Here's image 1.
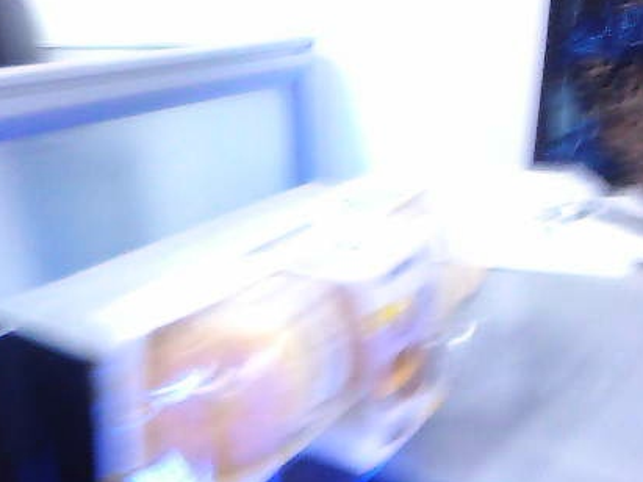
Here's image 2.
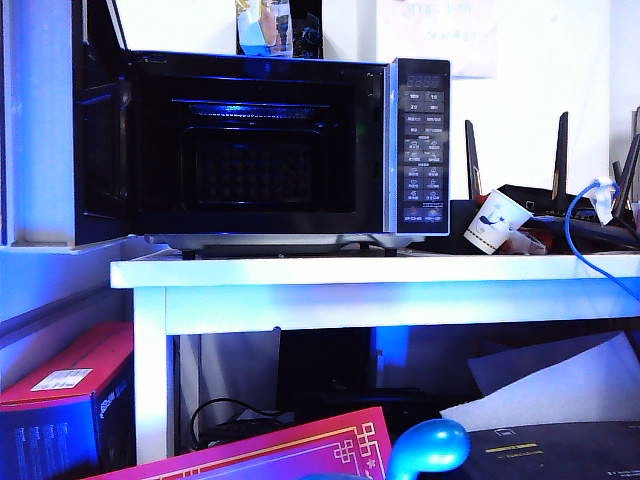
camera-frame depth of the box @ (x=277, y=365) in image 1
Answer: 7.5 inches
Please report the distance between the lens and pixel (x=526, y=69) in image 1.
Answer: 28.7 inches
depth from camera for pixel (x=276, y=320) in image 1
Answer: 7.4 inches
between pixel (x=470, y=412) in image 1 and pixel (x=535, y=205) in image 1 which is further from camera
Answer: pixel (x=535, y=205) in image 1
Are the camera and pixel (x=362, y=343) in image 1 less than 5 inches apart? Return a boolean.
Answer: false
